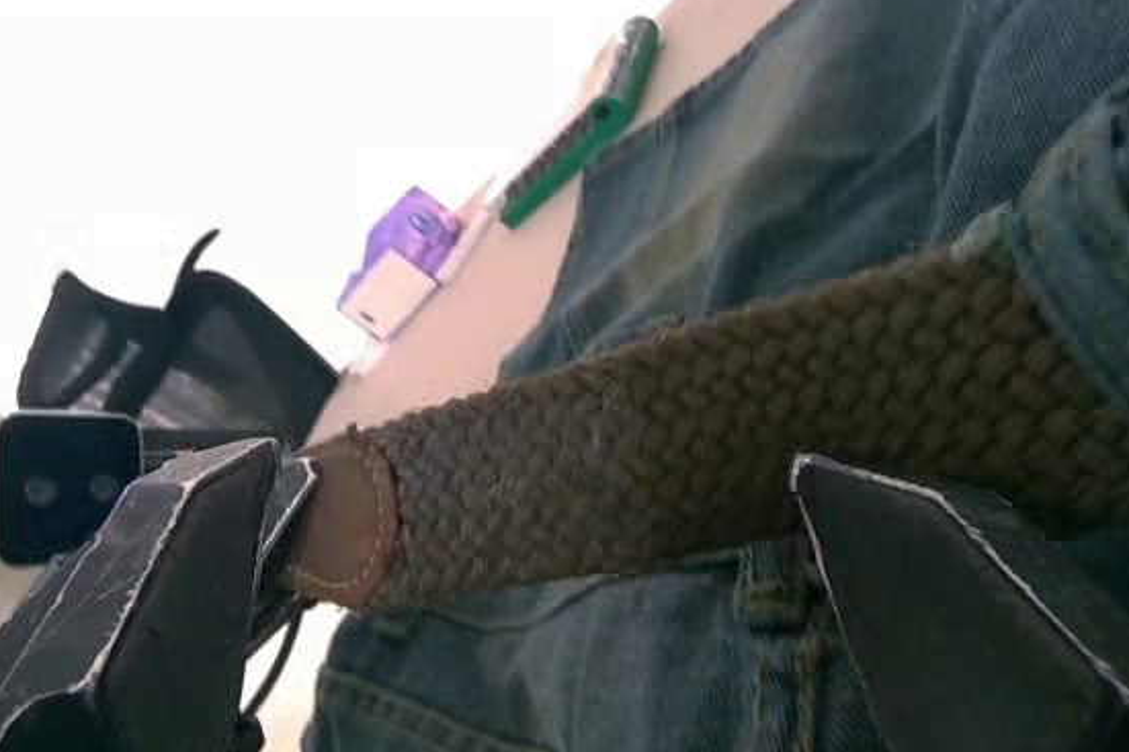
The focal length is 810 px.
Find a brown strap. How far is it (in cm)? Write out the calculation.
Location: (640, 457)
Edge pixels: (322, 468), (1086, 380)
Span in pixels = sqrt((1086 - 322)**2 + (468 - 380)**2) = 769 px
Actual span ~ 11.3 cm
Distance from the camera = focal length * actual span / span in pixels = 810 * 11.3 / 769 = 11.9 cm
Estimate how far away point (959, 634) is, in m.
0.072
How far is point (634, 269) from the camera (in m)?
0.316
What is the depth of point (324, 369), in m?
1.023
